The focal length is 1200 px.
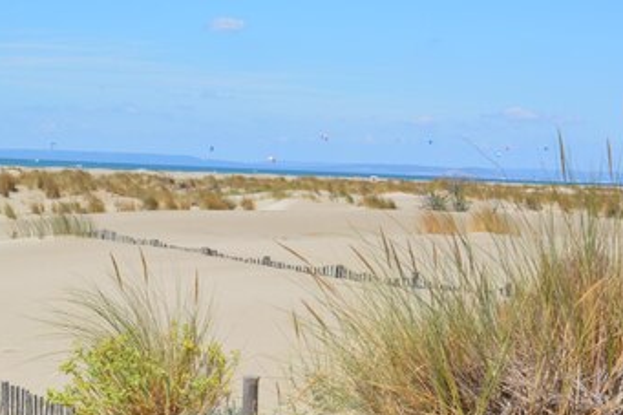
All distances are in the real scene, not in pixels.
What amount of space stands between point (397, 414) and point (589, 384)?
75cm

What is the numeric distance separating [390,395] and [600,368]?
82 centimetres

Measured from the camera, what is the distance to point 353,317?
5636 mm

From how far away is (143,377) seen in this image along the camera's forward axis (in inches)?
278

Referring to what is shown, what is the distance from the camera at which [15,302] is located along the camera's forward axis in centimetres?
1368

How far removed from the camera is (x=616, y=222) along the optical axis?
16.8ft

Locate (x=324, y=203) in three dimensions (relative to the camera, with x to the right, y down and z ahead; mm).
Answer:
(335, -98, 32140)

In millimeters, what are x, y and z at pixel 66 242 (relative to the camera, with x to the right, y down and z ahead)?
(-3549, 508, 17166)

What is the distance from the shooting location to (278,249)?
19922 millimetres

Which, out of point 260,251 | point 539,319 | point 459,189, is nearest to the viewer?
point 539,319

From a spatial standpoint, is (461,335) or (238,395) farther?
(238,395)

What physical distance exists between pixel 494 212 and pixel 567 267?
0.38 m

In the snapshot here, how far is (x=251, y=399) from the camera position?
669cm

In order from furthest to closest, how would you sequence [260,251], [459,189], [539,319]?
[459,189]
[260,251]
[539,319]

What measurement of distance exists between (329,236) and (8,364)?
468 inches

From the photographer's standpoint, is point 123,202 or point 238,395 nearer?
point 238,395

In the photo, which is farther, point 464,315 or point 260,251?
point 260,251

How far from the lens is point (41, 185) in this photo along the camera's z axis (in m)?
37.3

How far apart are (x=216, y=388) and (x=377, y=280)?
2.19 m

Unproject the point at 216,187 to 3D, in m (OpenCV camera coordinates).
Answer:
(-3.78, -0.80, 47.47)

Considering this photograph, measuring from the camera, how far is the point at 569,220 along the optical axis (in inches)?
201

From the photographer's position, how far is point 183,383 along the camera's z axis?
23.7ft

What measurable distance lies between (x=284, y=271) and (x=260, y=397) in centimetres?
589
